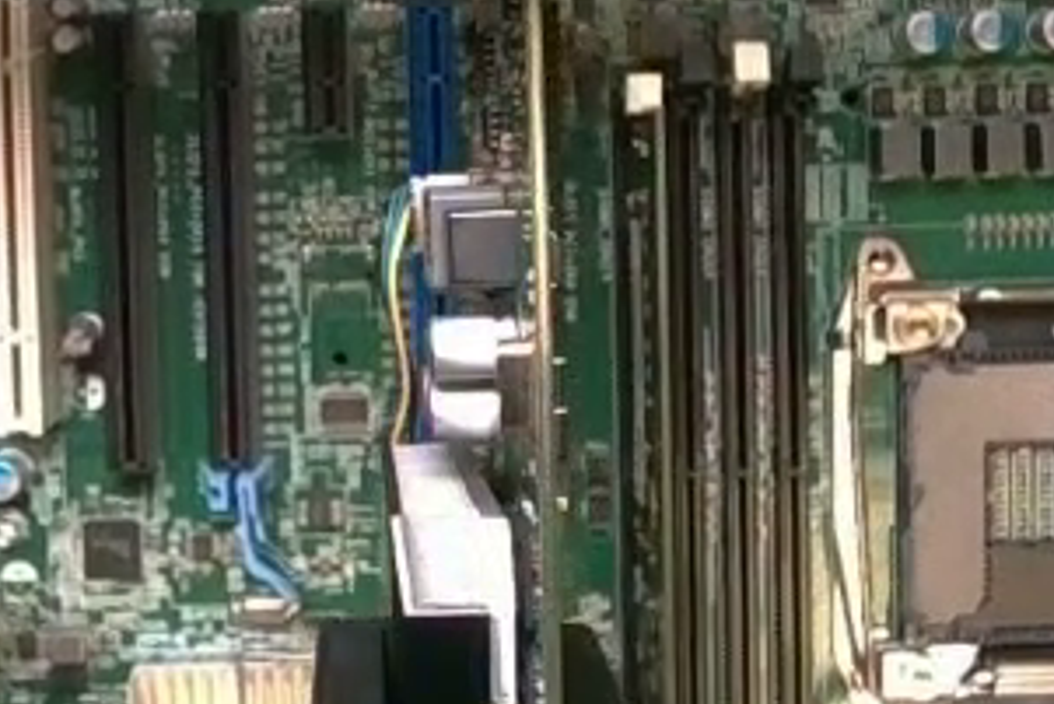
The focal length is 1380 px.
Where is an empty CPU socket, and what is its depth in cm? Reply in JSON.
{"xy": [1020, 481], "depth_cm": 27.2}
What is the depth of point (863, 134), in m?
0.27
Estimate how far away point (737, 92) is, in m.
0.26
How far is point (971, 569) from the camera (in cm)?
27.1
